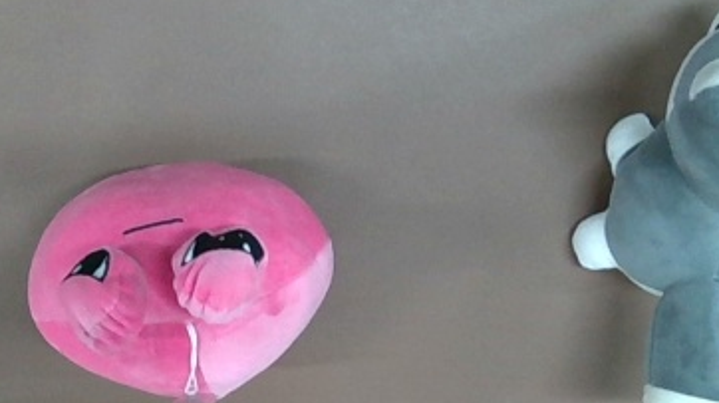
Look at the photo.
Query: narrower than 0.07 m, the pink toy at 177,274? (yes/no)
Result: no
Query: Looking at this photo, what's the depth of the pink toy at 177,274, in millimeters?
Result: 382 mm
